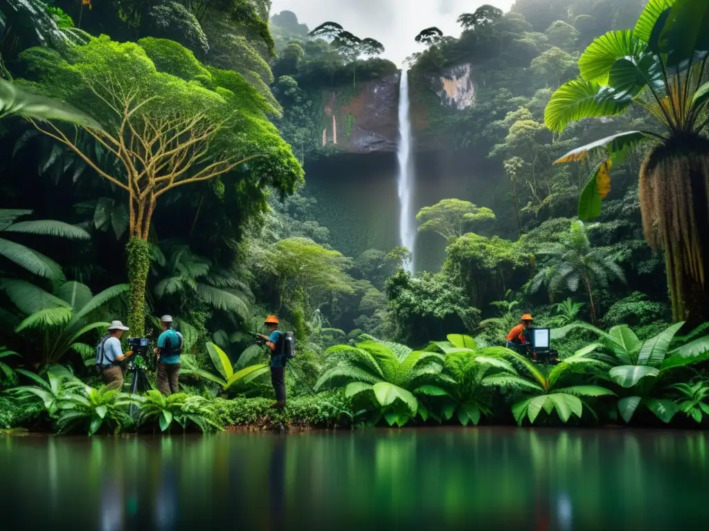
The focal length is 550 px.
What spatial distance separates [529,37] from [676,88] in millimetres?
29642

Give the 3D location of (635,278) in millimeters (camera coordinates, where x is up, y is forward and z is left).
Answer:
(-449, 18438, -9359)

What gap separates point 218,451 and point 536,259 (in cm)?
1865

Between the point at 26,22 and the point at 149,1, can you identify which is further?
the point at 149,1

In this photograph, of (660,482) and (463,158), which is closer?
(660,482)

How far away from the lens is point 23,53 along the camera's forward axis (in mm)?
11680

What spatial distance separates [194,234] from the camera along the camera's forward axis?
645 inches

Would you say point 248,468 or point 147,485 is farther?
point 248,468

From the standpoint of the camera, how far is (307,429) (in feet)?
23.5

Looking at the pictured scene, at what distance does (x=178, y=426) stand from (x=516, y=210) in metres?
24.3

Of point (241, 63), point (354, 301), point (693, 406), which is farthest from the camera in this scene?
point (354, 301)

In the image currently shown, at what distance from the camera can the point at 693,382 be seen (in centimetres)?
749

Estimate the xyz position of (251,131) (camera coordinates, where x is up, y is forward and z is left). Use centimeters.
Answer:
(325, 1347, 250)

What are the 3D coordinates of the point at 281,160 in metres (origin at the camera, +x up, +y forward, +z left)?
(2.66, 14.05, 1.85)

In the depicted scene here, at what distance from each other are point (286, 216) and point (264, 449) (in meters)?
32.7

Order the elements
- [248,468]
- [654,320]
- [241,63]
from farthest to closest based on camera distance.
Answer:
[241,63]
[654,320]
[248,468]

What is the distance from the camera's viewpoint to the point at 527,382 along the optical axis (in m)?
7.43

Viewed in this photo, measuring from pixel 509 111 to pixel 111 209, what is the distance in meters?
24.6

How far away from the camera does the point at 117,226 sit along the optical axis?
13102 millimetres

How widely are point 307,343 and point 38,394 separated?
12.7 metres

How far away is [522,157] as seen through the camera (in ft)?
93.7

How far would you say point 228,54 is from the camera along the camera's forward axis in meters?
21.5

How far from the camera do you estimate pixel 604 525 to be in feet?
6.81
